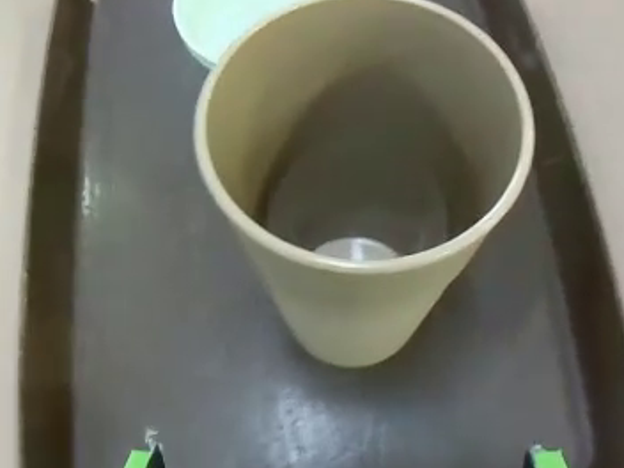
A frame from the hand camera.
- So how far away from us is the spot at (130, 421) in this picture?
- Somewhere near 29.2 cm.
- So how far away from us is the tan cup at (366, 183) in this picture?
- Somewhere near 27.6 cm.
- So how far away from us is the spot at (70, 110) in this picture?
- Somewhere near 36.3 cm.
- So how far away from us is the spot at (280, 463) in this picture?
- Somewhere near 28.0 cm.
